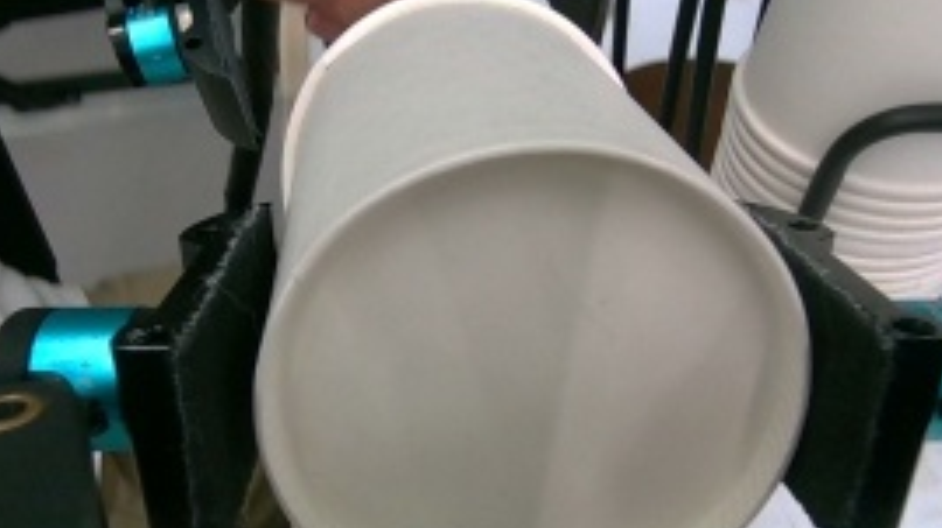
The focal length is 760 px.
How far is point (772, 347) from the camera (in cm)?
8.2
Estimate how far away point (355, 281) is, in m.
0.076
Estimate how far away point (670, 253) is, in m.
0.077
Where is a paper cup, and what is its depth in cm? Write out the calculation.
Location: (534, 361)
Edge pixels: (288, 511), (684, 156)
Span in the image = √((684 - 288)² + (511 - 156)²) = 532 px
Physical span ≈ 5.7 cm
Depth = focal length × physical span / span in the image = 760 × 5.7 / 532 = 8.1 cm
